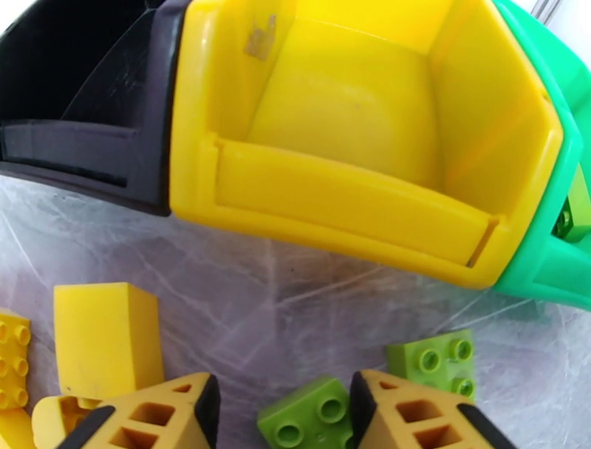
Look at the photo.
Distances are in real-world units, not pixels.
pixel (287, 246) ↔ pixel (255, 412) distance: 2.7 in
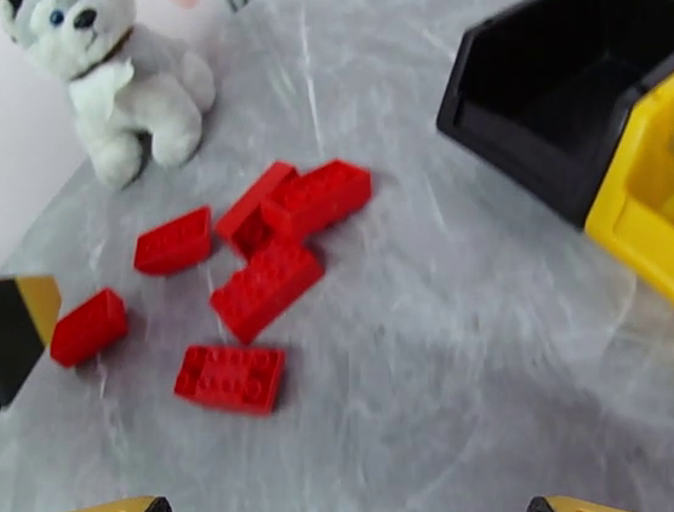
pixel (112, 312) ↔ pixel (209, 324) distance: 2.9 in
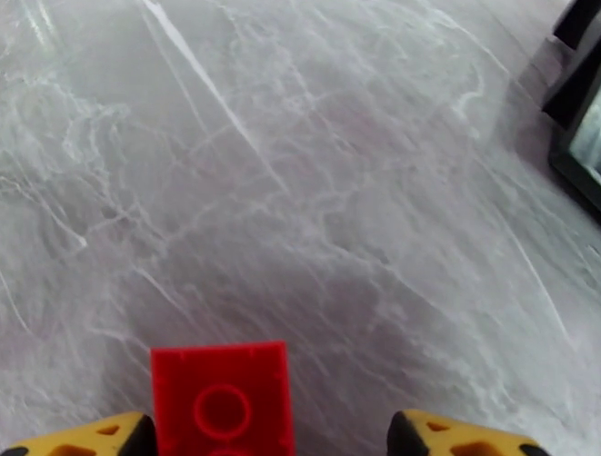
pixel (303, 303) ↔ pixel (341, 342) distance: 0.6 in
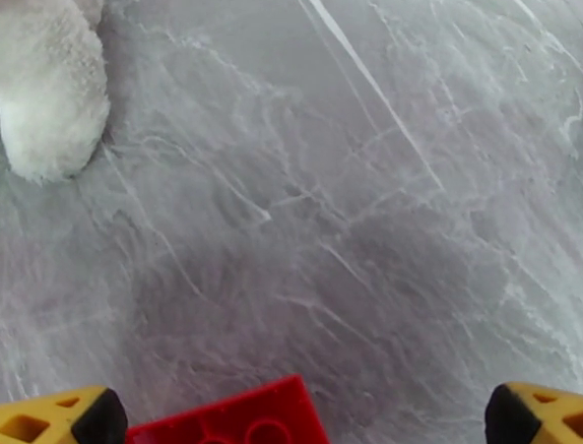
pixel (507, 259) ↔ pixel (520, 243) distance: 0.4 in
